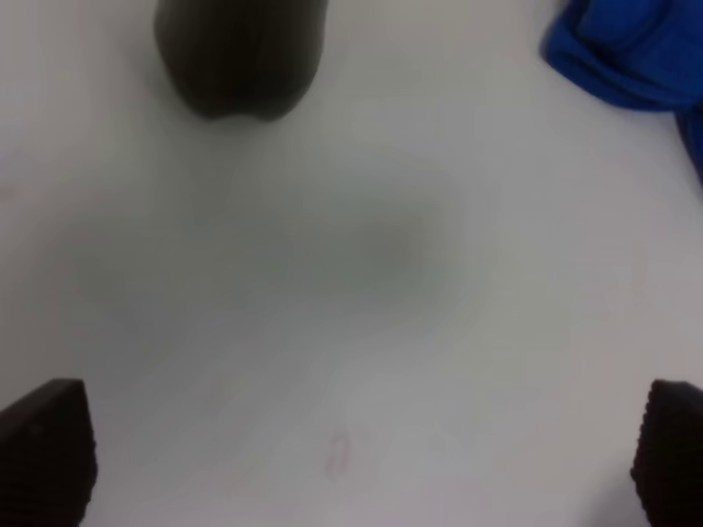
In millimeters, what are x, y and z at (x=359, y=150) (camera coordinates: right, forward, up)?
(3, 283, 48)

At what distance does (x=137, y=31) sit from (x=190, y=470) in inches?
6.72

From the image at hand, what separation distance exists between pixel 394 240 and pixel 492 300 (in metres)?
0.05

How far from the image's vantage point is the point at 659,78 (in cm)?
30.1

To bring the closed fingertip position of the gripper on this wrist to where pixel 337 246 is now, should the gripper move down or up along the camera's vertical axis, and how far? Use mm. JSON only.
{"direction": "up", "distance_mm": 37}

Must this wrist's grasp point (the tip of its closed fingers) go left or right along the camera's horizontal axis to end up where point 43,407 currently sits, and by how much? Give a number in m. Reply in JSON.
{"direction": "left", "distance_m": 0.050}

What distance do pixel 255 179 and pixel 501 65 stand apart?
0.441ft

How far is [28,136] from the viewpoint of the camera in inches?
9.65

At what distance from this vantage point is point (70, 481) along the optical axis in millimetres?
110

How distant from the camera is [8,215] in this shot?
23.5 cm

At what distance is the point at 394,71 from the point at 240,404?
0.524ft

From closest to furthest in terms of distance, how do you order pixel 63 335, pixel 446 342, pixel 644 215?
pixel 63 335 < pixel 446 342 < pixel 644 215

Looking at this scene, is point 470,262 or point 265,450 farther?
point 470,262

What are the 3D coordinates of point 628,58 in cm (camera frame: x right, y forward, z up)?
(12.2, 30.1, 9.2)

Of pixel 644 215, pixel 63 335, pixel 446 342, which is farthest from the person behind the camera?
pixel 644 215

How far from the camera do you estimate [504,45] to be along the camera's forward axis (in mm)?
321

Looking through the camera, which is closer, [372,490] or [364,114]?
[372,490]

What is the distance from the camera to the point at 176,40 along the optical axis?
0.24 metres

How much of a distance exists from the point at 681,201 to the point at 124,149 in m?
0.25

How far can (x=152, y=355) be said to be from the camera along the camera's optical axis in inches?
9.32

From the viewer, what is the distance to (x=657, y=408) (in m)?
0.12

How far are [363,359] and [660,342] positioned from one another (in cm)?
13.8

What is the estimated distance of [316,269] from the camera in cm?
26.3

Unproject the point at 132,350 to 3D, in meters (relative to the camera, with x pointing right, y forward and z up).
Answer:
(-0.077, 0.235, -0.030)

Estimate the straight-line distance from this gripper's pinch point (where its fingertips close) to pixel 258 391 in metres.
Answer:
0.13

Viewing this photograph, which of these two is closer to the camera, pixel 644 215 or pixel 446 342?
pixel 446 342

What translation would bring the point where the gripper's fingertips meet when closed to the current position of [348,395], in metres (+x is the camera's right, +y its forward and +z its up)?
(-0.004, 0.133, -0.020)
